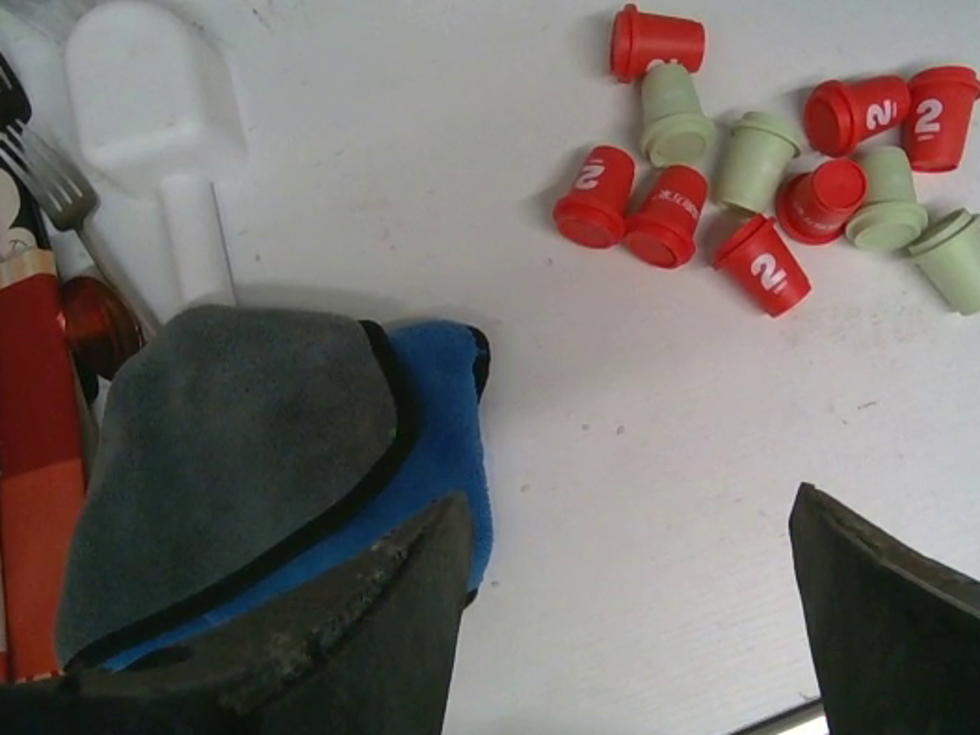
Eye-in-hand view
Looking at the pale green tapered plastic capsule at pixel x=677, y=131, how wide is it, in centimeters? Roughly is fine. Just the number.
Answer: 3
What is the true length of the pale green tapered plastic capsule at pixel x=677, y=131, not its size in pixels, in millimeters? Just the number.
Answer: 47
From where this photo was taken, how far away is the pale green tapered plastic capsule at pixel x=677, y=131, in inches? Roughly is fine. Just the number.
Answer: 14
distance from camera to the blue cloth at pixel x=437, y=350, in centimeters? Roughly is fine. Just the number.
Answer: 34
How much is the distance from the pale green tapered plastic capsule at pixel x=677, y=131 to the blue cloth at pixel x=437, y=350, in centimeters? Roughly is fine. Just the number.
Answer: 15
